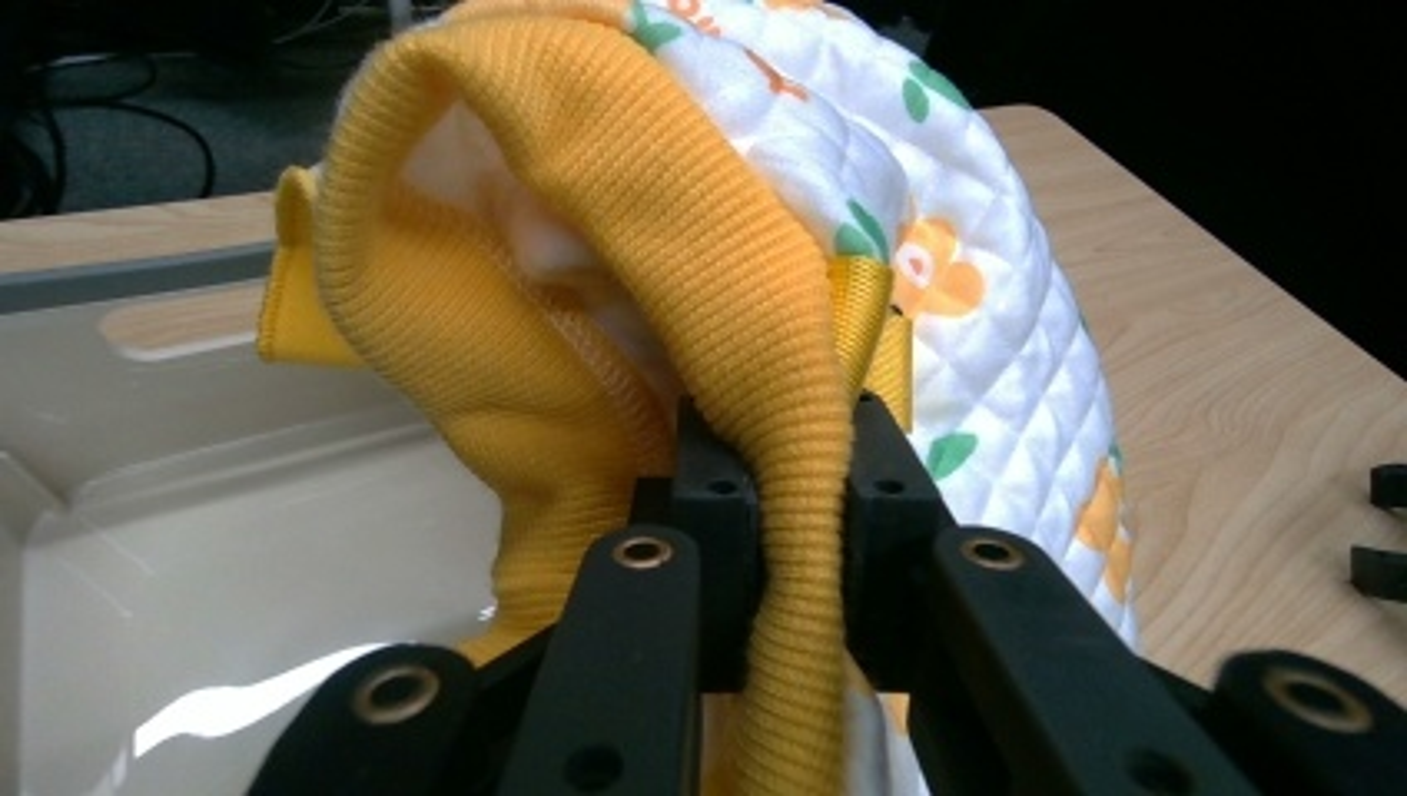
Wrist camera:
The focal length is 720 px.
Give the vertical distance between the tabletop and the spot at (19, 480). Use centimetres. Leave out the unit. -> 2.0
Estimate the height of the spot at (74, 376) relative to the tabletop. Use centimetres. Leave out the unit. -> 4.9
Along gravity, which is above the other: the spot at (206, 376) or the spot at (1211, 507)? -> spot at (206, 376)
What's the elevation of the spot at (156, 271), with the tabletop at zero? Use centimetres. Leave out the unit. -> 8.2
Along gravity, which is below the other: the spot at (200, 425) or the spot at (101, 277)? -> spot at (200, 425)
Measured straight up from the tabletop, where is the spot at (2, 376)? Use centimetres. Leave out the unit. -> 5.5
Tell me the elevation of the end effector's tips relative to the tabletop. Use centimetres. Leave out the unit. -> 16.5
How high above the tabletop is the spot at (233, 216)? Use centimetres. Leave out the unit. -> 0.0
